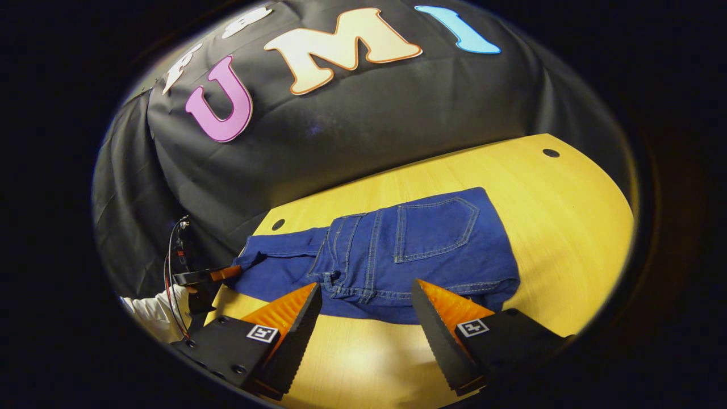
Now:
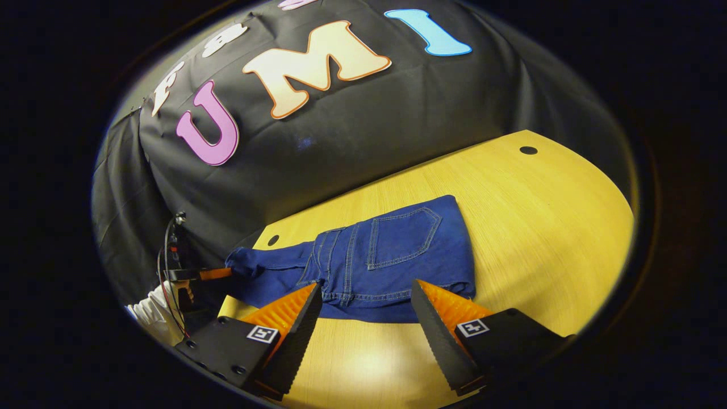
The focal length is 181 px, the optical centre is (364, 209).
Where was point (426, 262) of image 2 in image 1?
[468, 256]
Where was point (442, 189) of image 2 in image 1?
[469, 181]
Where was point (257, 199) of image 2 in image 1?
[264, 180]
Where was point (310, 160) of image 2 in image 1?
[328, 141]
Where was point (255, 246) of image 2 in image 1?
[258, 231]
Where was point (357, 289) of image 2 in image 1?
[380, 285]
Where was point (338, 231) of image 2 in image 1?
[358, 217]
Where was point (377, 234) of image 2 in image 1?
[406, 223]
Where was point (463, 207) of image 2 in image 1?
[493, 201]
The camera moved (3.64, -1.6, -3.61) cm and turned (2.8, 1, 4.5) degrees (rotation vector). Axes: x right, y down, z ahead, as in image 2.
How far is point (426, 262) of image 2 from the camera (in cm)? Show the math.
Same point in image 1: (468, 256)
Lens distortion: too large to triangulate
Depth ≈ 20.3 cm
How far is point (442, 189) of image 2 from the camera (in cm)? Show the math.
Same point in image 1: (469, 181)
Lens distortion: too large to triangulate
Depth ≈ 38.1 cm
